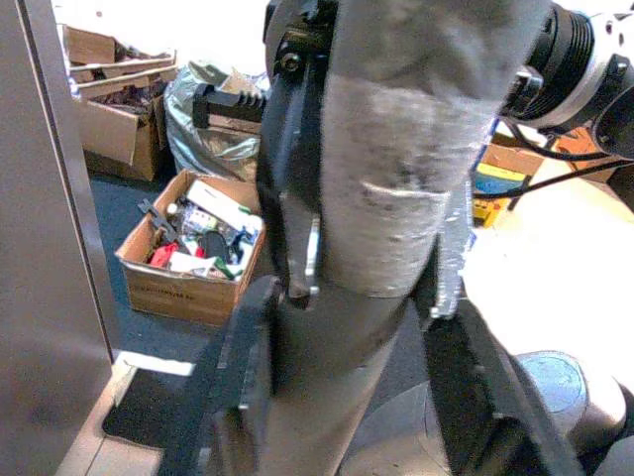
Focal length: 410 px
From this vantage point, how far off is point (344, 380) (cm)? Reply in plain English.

Roughly 9.6 centimeters.

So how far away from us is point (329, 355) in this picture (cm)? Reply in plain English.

Maybe 9.4 centimeters.

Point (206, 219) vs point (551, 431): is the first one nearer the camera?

No

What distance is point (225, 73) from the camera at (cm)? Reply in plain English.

It's 115.2 centimeters away.

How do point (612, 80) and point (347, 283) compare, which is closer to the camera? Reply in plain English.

I'd say point (347, 283).

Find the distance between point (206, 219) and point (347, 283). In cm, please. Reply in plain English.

My estimate is 107.3 centimeters.

